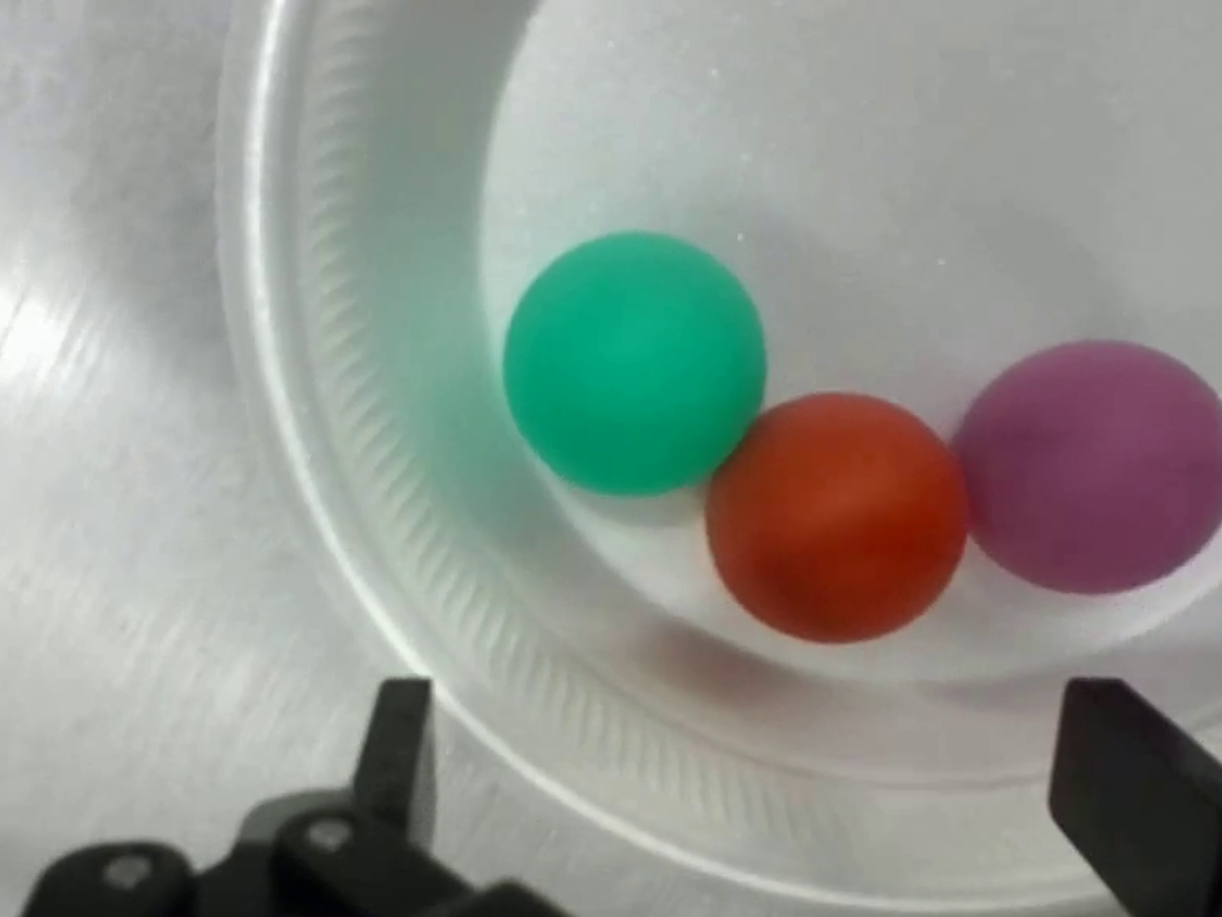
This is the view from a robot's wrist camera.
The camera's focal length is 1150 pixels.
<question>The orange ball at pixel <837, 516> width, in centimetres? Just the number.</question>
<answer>3.7</answer>
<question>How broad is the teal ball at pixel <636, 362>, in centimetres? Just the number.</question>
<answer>4.1</answer>
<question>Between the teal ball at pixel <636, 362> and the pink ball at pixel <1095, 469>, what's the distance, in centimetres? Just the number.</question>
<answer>6.6</answer>
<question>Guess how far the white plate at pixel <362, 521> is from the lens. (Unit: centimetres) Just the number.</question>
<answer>18.6</answer>
